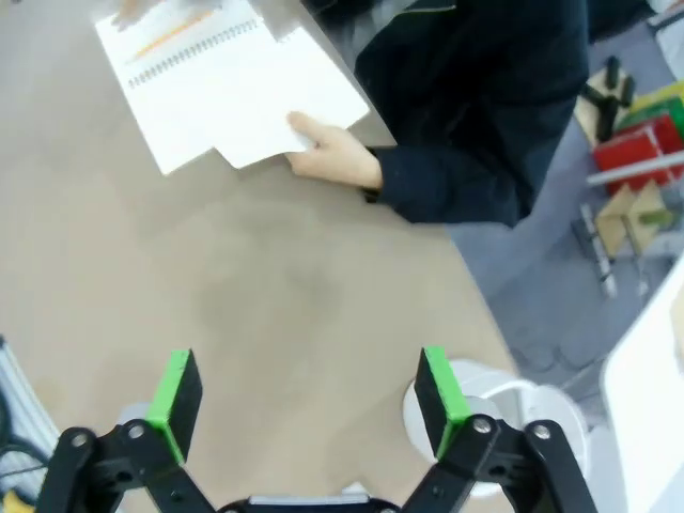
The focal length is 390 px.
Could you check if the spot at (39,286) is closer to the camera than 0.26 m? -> No.
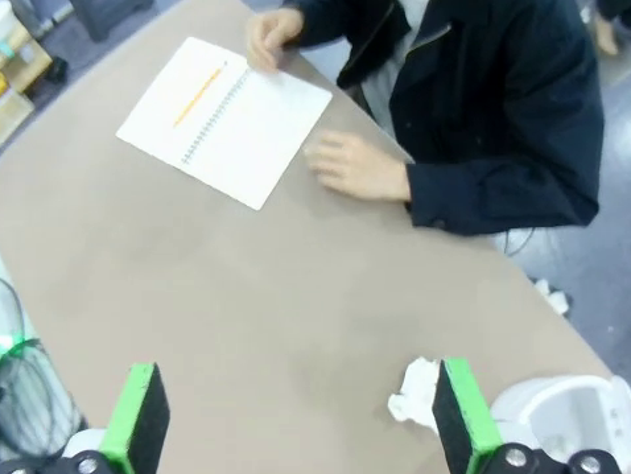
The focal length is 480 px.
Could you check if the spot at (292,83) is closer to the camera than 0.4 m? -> No.
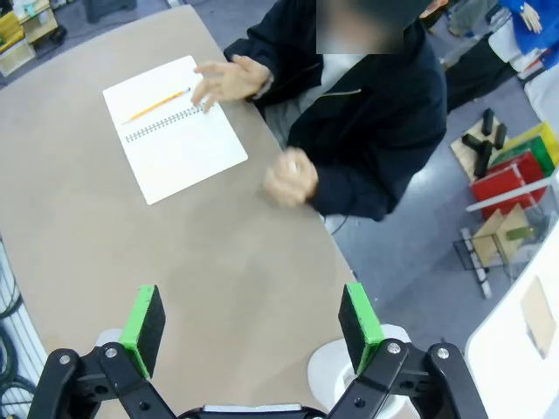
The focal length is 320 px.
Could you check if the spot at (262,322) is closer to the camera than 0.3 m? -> No.
